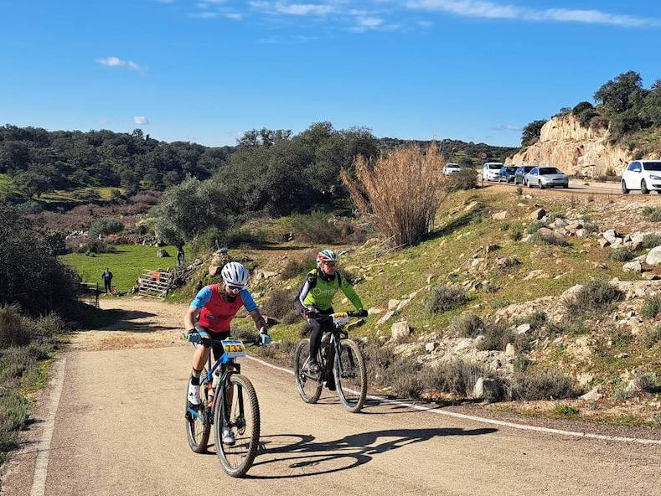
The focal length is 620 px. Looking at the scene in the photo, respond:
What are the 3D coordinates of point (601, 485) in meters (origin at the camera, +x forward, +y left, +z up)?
(5.61, -2.29, -1.98)

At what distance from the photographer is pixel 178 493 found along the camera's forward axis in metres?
6.10

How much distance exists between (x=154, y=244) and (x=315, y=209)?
1573cm

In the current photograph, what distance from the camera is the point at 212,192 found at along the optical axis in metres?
46.5

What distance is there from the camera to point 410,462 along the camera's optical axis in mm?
6523

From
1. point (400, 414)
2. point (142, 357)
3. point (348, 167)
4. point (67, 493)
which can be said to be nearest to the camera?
point (67, 493)

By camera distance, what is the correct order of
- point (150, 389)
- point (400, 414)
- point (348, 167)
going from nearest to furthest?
point (400, 414)
point (150, 389)
point (348, 167)

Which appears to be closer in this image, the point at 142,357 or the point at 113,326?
the point at 142,357

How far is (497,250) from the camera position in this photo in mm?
17513

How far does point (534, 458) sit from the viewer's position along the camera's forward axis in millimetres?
6411

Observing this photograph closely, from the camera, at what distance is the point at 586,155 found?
179 feet

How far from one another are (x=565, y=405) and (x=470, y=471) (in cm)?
303

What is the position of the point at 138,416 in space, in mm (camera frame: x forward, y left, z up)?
(9493, 2876, -2488)

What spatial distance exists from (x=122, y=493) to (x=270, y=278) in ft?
72.1

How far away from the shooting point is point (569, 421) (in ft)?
25.9

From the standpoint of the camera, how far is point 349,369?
29.9 feet

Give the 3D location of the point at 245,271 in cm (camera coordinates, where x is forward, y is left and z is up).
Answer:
(665, 92, -23)

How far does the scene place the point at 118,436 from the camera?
8343 millimetres

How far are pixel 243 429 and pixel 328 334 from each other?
2.80m

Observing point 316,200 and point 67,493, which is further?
point 316,200

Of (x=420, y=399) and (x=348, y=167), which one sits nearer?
(x=420, y=399)

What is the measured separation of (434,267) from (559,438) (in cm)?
1215

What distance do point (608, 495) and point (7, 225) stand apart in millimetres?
25192
